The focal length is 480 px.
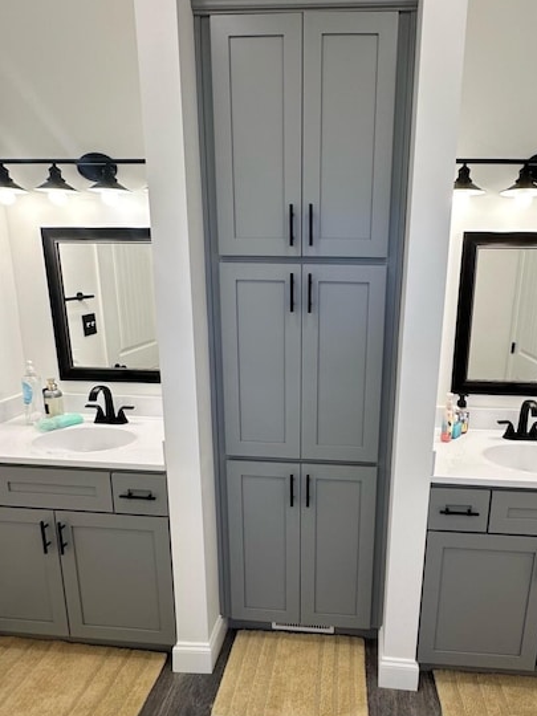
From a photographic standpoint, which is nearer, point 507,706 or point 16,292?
point 507,706

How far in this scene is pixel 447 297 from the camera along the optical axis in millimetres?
2071

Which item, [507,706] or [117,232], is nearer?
[507,706]

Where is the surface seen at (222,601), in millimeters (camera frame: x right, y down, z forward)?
(-193, 1072, 2112)

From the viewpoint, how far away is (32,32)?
2.21 metres

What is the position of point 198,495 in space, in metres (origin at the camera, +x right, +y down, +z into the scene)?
(-0.25, 0.51, 1.82)

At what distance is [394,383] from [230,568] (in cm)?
107

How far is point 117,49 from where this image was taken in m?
2.16

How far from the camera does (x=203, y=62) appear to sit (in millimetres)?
1718

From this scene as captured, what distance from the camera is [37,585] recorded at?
2.07 metres

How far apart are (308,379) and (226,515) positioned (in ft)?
2.24

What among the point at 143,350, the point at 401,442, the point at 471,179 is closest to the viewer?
the point at 401,442

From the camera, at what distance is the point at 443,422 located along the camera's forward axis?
2.07m

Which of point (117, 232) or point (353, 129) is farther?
point (117, 232)

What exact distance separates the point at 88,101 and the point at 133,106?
0.20 metres

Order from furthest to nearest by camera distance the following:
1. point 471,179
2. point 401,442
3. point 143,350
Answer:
point 143,350
point 471,179
point 401,442

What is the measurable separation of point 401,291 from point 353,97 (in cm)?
66

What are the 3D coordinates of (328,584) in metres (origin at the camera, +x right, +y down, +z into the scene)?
(0.26, 0.96, 1.99)

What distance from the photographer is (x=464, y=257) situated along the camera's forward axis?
201cm

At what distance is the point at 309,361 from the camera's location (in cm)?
182

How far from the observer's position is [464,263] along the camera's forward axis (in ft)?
6.62

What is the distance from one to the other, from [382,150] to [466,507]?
1.29m

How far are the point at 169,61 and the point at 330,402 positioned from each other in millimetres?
1220
